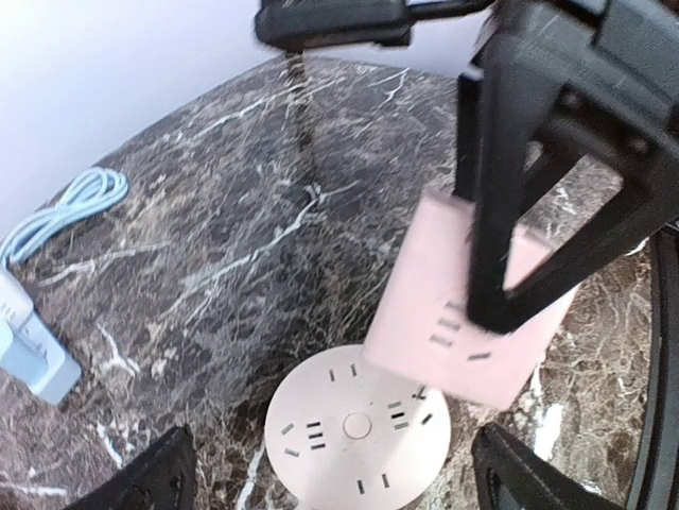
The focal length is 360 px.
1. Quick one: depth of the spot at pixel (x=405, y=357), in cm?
That's 11.6 centimeters.
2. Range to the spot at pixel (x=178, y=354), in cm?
It's about 24.7 centimeters away.
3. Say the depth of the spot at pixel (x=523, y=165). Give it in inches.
It's roughly 2.9 inches from the lens.
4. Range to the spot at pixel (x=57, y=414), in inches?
Roughly 8.3 inches from the viewpoint.
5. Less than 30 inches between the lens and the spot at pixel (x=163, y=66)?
yes
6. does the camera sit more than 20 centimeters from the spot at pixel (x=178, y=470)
no
